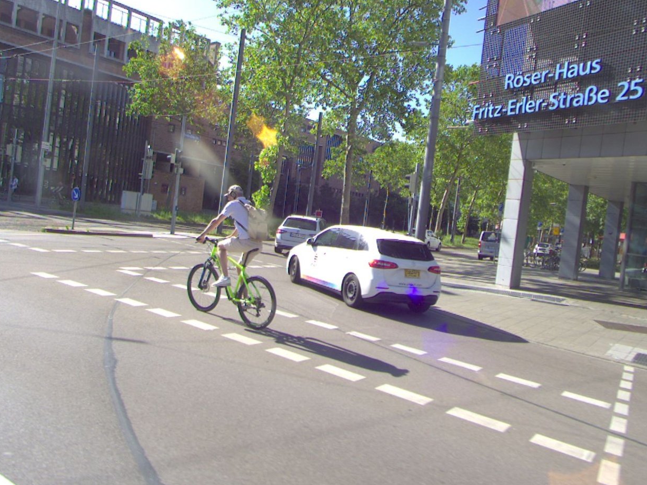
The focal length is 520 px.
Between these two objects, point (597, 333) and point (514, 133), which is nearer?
point (597, 333)

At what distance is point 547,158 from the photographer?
1536 cm

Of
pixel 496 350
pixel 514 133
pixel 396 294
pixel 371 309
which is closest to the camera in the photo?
pixel 496 350

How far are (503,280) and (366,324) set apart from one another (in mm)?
9237

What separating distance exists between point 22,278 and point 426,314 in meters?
7.24

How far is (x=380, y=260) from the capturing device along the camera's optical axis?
9500 mm

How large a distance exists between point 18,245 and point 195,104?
24528 millimetres

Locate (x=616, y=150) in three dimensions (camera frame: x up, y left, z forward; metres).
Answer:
(2.35, -7.70, 13.67)

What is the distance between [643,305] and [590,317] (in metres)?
4.26

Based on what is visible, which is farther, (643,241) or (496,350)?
(643,241)

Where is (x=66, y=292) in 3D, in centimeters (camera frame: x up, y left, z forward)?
(-70, 377, 759)

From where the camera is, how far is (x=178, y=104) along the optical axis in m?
38.5

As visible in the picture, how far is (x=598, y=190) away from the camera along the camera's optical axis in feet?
68.8

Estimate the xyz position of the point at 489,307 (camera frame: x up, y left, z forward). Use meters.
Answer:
(-1.50, -3.94, 12.43)

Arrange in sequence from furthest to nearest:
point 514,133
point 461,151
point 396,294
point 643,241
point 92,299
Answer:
point 461,151 > point 643,241 > point 514,133 > point 396,294 > point 92,299

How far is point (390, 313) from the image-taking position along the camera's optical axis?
10.1 metres

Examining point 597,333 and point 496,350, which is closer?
point 496,350

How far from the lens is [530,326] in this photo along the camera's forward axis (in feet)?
34.8

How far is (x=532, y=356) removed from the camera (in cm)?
793

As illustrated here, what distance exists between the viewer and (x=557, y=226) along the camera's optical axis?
5128 centimetres

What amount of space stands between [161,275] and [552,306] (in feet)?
31.5

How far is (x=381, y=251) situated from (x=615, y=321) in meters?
6.39

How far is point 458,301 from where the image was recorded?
13.0 meters
